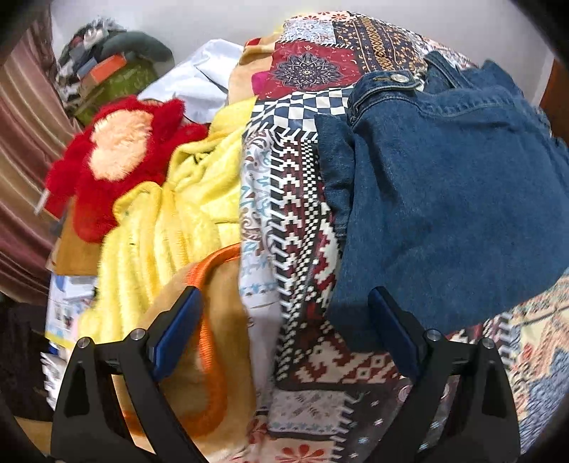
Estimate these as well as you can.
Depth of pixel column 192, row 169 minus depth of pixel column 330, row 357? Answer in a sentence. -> My estimate is 0.114 metres.
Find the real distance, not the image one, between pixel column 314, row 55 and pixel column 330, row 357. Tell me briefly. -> Estimated: 0.439 metres.
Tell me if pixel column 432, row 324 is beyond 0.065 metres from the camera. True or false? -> true
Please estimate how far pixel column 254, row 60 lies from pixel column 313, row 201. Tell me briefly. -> Roughly 0.361 metres.
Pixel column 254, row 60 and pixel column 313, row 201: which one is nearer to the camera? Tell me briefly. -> Pixel column 313, row 201, it seems.
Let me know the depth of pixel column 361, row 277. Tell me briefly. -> About 0.120 metres.
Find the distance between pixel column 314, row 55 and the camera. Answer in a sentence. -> It's about 0.296 metres away.
